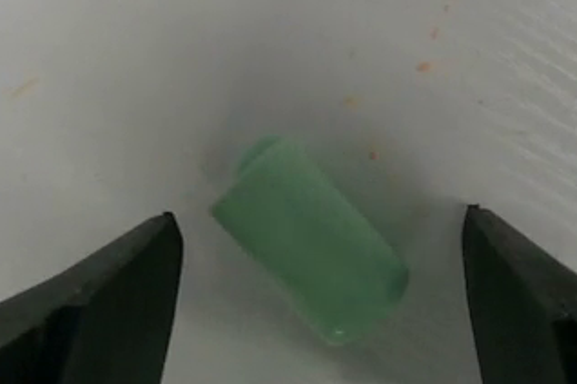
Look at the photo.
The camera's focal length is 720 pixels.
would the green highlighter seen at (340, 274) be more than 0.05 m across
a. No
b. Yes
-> a
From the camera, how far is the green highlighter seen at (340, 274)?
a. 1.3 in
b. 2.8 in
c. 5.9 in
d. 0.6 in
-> c
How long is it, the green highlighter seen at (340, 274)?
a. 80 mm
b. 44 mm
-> b
